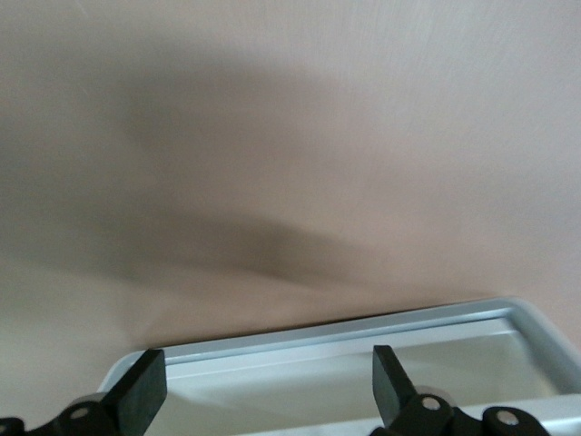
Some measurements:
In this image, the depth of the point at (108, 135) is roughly 194 millimeters.
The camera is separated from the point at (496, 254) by 230 millimeters.
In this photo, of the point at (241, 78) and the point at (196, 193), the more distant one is the point at (196, 193).
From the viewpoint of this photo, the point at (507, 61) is 173 millimeters away.
